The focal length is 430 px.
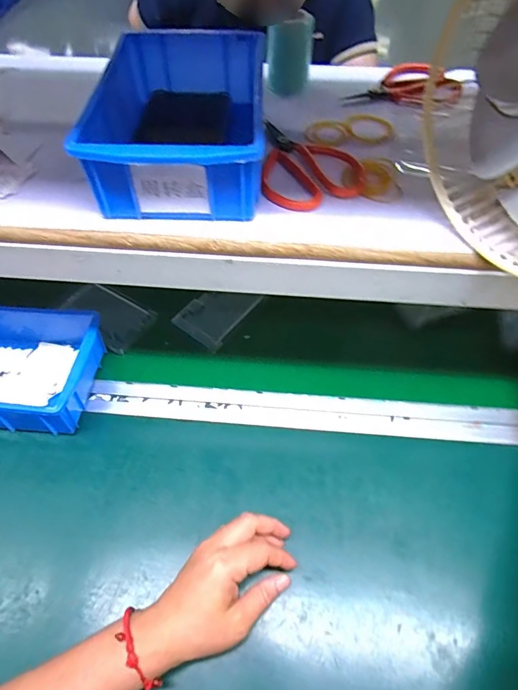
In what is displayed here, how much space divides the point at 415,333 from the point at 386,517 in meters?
0.235

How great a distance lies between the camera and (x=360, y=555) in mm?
414

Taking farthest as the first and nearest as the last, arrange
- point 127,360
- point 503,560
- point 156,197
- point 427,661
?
point 127,360
point 503,560
point 427,661
point 156,197

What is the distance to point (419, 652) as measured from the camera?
370 mm

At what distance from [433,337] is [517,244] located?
0.801ft

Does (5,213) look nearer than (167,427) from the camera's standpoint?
Yes

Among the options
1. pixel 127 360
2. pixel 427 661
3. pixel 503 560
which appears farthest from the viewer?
pixel 127 360

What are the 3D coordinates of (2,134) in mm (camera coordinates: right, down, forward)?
(-234, -193, 398)

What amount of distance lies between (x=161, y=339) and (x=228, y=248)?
0.845 feet

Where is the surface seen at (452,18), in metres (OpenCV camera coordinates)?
(0.119, -0.202, 0.268)

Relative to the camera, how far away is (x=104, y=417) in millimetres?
499

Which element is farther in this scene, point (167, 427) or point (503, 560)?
point (167, 427)

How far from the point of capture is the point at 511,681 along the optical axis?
35.1 centimetres

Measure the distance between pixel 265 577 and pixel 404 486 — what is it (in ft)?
0.563

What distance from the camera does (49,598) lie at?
1.288 feet

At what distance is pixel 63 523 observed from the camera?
1.396 feet

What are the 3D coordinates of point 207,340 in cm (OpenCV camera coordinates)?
(-6.5, -0.6, 54.9)

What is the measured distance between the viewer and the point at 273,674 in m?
0.362

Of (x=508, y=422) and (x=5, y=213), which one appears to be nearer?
(x=5, y=213)

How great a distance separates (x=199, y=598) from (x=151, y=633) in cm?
4.3

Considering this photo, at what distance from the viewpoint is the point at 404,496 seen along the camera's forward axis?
0.440m

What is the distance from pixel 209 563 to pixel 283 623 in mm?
98

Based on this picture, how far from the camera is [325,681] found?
0.357m
